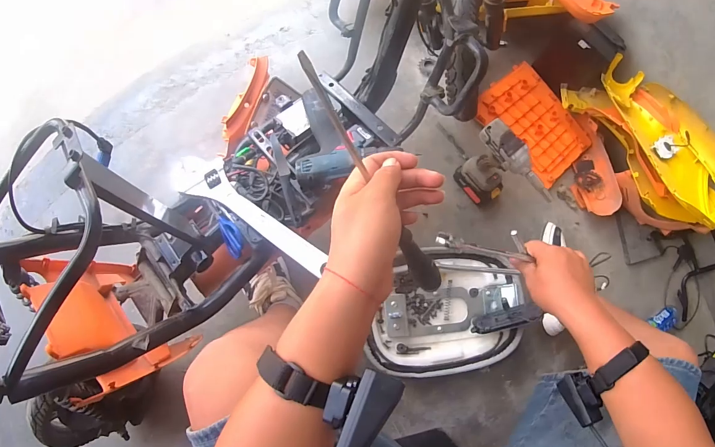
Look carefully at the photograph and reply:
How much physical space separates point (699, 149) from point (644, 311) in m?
0.54

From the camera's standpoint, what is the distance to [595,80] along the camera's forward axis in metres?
0.91

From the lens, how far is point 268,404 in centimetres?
25.6

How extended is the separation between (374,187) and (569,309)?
25.7cm

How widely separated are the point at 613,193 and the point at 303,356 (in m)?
1.01

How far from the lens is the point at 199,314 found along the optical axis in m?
0.56

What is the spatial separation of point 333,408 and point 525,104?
1023 millimetres

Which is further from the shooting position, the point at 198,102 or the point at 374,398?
the point at 198,102

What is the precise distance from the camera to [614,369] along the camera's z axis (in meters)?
0.30

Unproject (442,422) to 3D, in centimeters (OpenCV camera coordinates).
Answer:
(18.3, 47.7, 80.8)

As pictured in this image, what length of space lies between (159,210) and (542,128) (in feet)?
3.25

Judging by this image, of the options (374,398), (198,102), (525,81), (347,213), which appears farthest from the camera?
(525,81)

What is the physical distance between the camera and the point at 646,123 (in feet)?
2.63

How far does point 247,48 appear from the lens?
3.154ft

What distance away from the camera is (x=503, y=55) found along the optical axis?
1.04 metres

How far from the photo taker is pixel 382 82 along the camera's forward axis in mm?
692

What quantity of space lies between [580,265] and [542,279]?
0.05 metres

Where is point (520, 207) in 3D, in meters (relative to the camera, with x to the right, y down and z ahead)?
(0.426, -0.044, 0.936)

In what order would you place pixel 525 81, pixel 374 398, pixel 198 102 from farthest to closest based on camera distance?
pixel 525 81 > pixel 198 102 > pixel 374 398

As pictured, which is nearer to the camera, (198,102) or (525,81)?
(198,102)

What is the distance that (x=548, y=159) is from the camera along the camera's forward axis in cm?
96.8

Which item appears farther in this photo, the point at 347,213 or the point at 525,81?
the point at 525,81

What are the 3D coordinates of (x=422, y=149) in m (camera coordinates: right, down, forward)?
(0.159, -0.185, 0.932)
